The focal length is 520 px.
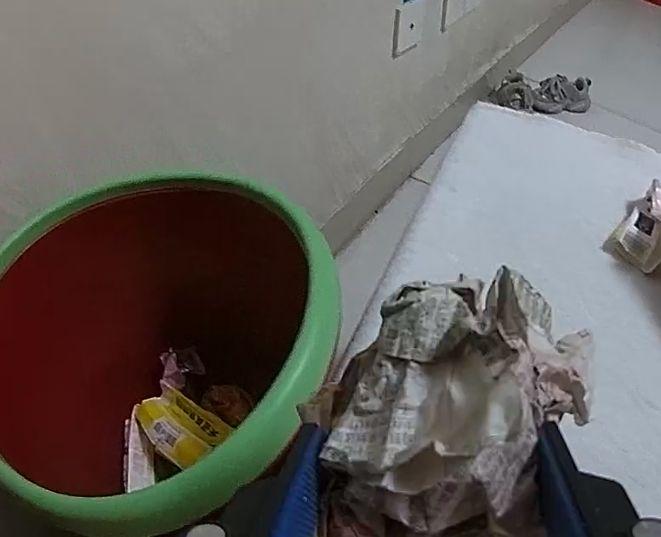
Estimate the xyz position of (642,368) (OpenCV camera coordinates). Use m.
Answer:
(0.178, 0.057, 0.258)

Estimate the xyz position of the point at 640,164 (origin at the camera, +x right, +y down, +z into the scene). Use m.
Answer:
(0.254, -0.092, 0.378)

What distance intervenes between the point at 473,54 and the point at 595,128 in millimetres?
385

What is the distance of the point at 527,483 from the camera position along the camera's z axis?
9.1 centimetres

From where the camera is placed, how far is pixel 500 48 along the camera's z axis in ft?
4.09

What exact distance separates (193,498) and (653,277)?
1.008ft

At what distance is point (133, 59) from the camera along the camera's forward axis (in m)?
0.44

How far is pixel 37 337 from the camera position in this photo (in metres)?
0.34

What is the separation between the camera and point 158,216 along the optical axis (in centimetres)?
37.6

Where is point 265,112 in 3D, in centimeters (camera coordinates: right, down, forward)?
(-8.6, -19.4, 63.6)

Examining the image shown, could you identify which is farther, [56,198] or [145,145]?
[145,145]

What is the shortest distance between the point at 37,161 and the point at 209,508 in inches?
13.24

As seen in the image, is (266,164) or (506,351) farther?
(266,164)

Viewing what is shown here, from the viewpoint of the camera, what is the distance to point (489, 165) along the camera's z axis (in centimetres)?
38.1

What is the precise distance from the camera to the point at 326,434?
0.11 m

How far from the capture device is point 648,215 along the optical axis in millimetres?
328

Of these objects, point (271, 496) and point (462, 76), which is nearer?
point (271, 496)

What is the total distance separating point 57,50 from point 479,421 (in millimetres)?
431

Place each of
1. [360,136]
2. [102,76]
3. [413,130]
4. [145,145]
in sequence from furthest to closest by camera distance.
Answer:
1. [413,130]
2. [360,136]
3. [145,145]
4. [102,76]

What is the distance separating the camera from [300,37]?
620mm

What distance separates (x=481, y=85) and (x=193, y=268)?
1060 mm

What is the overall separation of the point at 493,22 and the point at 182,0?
0.93m

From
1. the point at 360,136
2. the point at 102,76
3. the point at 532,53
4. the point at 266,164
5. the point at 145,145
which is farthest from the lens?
the point at 532,53
